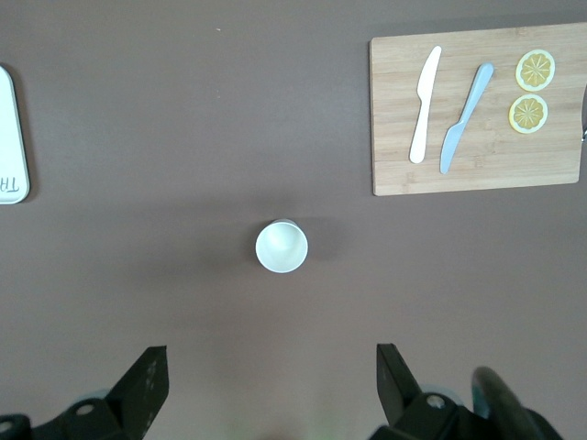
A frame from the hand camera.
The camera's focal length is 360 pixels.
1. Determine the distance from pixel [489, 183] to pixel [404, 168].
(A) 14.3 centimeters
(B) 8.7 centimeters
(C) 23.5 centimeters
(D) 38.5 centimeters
(A) 14.3 centimeters
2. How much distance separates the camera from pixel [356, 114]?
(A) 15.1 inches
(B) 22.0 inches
(B) 22.0 inches
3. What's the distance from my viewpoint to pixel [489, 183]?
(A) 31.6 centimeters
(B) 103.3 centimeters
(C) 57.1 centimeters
(C) 57.1 centimeters
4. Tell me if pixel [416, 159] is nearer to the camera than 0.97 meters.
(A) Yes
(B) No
(A) Yes
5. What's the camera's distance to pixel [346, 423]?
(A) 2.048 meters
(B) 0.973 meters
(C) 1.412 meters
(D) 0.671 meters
(D) 0.671 meters
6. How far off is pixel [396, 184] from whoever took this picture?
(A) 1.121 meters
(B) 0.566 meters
(B) 0.566 meters
